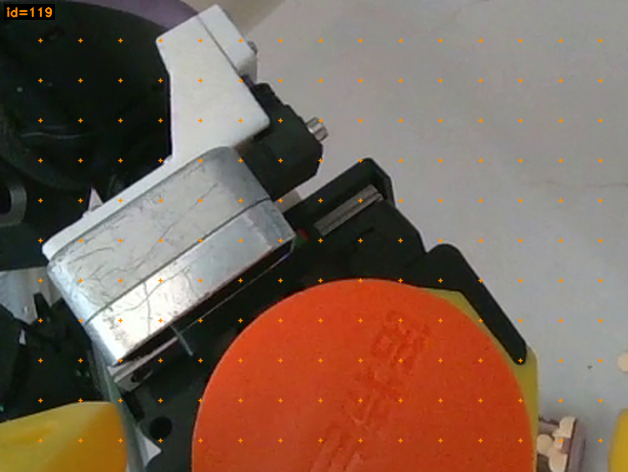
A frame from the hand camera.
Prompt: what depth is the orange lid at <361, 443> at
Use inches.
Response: The camera is 3 inches from the orange lid at <361, 443>.

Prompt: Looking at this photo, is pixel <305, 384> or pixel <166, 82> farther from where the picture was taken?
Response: Farther: pixel <166, 82>

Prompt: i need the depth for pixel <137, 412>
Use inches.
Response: 7 inches or so.

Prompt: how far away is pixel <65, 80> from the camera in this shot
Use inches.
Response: I'd estimate 7 inches.

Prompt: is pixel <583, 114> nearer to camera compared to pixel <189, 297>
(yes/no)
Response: No.

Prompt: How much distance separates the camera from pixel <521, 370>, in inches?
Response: The camera is 7 inches from pixel <521, 370>.

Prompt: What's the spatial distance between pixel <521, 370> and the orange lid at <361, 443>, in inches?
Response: That's roughly 4 inches.

